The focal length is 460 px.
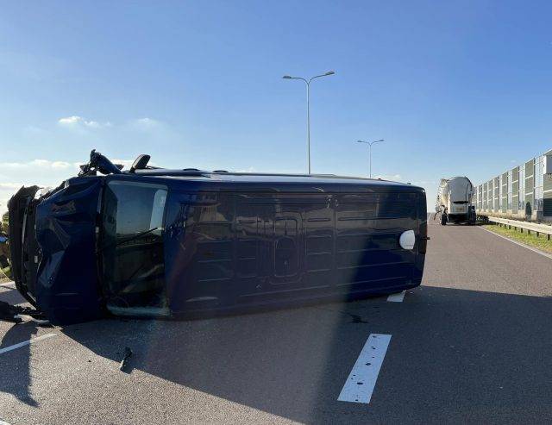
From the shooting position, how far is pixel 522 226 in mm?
20672

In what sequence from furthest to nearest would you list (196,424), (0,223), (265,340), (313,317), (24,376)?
(0,223) > (313,317) > (265,340) > (24,376) > (196,424)

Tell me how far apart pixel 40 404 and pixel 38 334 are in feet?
6.59

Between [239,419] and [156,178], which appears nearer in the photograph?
[239,419]

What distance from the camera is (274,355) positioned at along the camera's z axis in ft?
14.1

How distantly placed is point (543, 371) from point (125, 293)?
160 inches

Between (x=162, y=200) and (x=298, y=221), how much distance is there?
1565mm

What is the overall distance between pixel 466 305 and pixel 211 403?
414 cm

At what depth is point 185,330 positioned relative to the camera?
515 cm

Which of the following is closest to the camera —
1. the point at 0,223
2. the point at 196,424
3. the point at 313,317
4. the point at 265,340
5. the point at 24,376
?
the point at 196,424

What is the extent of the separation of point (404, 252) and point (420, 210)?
0.68m

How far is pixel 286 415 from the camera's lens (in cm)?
310

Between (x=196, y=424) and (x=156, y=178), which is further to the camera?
(x=156, y=178)

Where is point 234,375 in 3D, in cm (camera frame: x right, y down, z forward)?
(-35, 136, 383)

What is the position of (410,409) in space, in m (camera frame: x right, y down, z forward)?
(0.92, 1.35, 3.15)

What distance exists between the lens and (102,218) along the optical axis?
4.86 m

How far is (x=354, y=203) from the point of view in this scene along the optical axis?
5797mm

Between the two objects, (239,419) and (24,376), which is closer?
(239,419)

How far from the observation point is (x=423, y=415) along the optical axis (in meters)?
3.07

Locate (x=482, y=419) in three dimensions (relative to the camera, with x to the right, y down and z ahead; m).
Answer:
(1.35, 1.35, 3.01)

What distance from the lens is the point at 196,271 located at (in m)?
4.70

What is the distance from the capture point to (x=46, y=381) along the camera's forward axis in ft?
12.4

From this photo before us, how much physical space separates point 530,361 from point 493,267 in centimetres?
624
